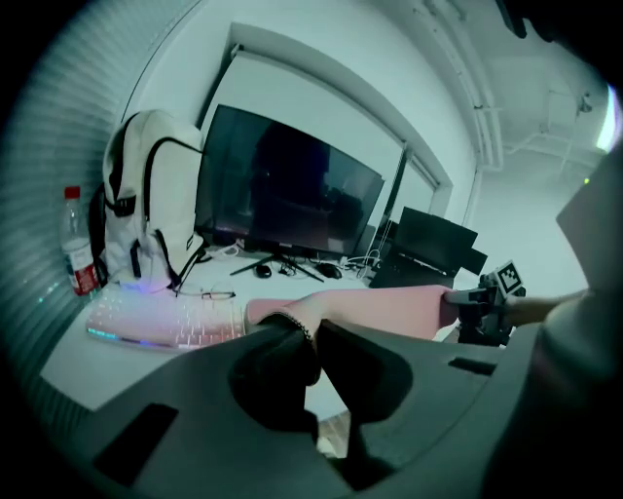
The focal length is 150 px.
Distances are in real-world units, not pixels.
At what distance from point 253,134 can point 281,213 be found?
0.245 meters

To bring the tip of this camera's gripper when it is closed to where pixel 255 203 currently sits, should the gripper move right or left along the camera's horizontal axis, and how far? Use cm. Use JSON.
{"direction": "left", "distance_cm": 17.5}

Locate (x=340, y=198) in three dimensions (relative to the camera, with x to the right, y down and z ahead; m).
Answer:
(0.101, -0.175, 0.500)

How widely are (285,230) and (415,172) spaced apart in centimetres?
141.3

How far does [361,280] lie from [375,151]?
2.819 feet

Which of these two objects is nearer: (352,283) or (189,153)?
(189,153)

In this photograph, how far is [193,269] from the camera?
36.7 cm

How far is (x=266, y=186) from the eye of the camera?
403 millimetres

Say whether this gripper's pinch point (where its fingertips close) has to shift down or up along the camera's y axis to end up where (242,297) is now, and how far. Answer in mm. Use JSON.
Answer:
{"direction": "down", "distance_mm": 78}

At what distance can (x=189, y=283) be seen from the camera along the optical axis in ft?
1.008

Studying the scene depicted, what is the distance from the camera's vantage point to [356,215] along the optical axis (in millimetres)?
556

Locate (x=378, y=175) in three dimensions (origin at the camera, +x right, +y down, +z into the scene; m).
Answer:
(0.260, -0.281, 0.513)

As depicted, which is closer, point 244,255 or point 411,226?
point 244,255

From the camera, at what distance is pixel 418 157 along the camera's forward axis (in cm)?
104.3

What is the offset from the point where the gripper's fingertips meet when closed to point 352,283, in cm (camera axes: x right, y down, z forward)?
(17.3, 10.2, 51.4)

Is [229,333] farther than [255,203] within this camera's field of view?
No

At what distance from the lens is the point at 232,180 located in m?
0.362

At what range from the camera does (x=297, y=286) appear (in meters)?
0.488

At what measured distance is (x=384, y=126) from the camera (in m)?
0.804

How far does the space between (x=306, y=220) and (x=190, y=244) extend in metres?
0.356

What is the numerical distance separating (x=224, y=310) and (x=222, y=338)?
69 mm

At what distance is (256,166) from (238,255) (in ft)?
1.089

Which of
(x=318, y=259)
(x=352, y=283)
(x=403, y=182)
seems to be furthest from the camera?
(x=403, y=182)

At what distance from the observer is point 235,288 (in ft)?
1.229

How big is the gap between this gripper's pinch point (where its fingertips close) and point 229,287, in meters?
0.358

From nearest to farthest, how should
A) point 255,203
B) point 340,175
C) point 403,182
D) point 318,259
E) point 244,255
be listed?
point 255,203
point 340,175
point 244,255
point 318,259
point 403,182

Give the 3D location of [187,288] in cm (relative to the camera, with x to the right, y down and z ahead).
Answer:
(-29.2, 9.7, 28.0)
